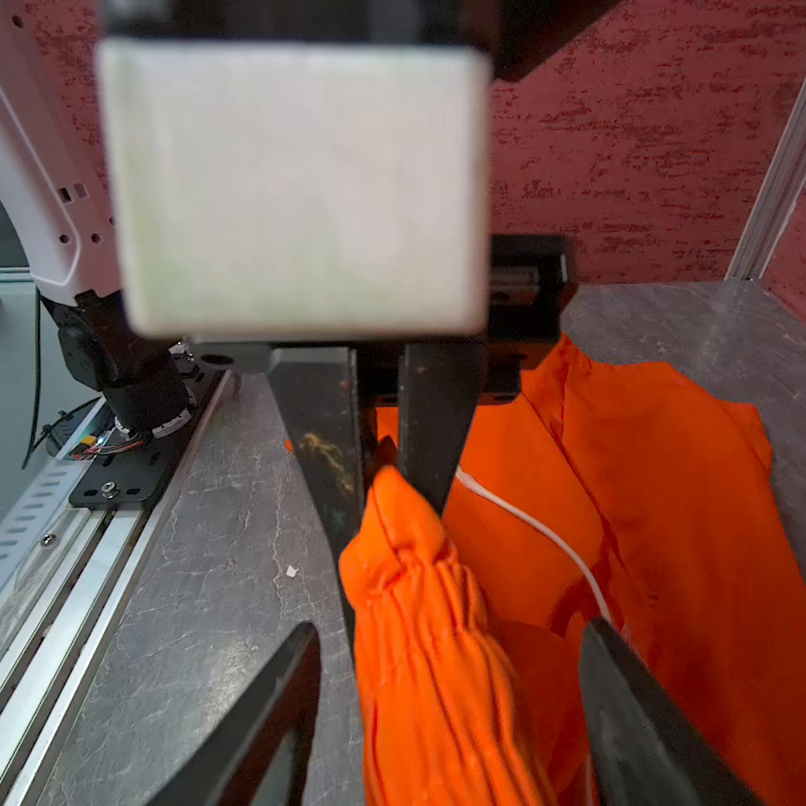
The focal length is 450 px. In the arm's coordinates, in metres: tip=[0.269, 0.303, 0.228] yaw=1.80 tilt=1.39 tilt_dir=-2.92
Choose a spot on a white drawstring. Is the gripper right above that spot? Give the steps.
White drawstring: pixel (532, 522)
Spot straight below the gripper: (438, 650)
Error right in the image ~ 0.076 m
Error up in the image ~ 0.175 m
Image right, in the arm's axes = (cos(yaw), sin(yaw)) = (cos(1.80), sin(1.80)) = (-0.227, 0.974)
Image up, in the arm's axes = (-sin(yaw), cos(yaw)) = (-0.974, -0.227)
Move = error right * image right + error up * image up = 0.076 * (-0.227, 0.974) + 0.175 * (-0.974, -0.227) = (-0.188, 0.034) m
Target = tip + move = (0.269, 0.303) + (-0.188, 0.034) = (0.081, 0.337) m
Distance to move = sqrt((-0.188)**2 + 0.034**2) = 0.191 m
Lined up (within 0.02 m)? 0.191 >= 0.02, so no
